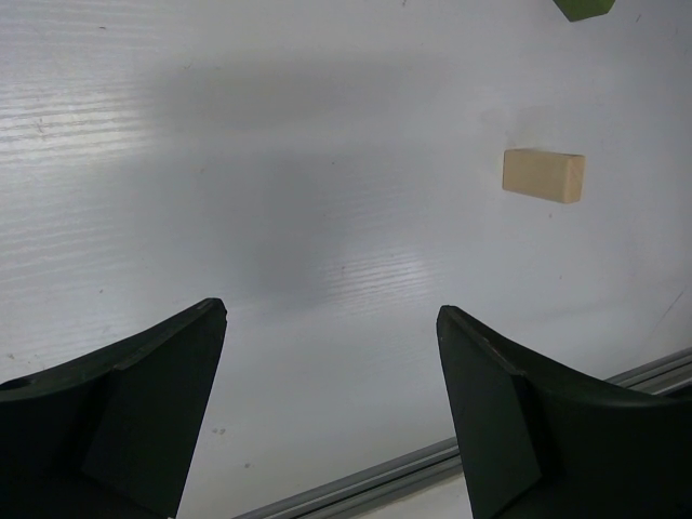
### The surface at (663, 264) is further than the surface at (35, 427) by how much? In cm, please. Spell it out.
thirty-seven centimetres

### I need to know: is the surface at (624, 297) nearer the camera than the surface at (274, 440) is? True or false?
false

### Where along the depth axis is the surface at (688, 175), counting from the camera? In cm, please. Spell it out.
forty centimetres

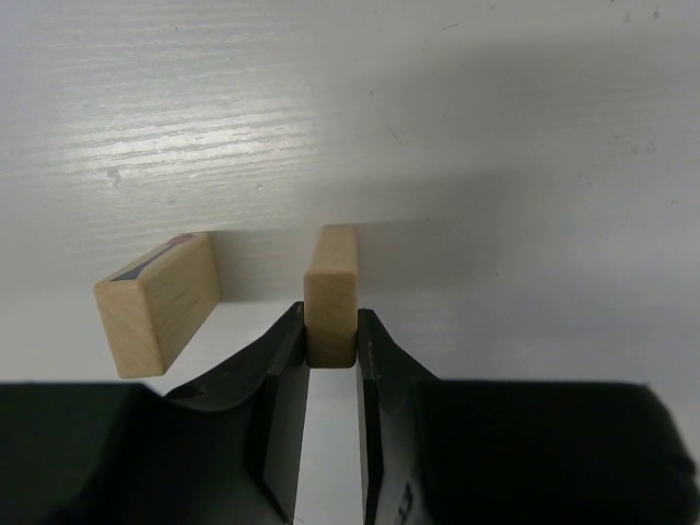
### The surface at (39, 279) is further than the surface at (140, 288) by how much? In cm, please. Spell it out.
six centimetres

### I need to know: is the surface at (618, 210) nearer the camera than the surface at (136, 363) is? True or false?
false

### Where along the depth axis is the surface at (675, 307), counting from the camera? In cm, please. Spell it out.
eighteen centimetres

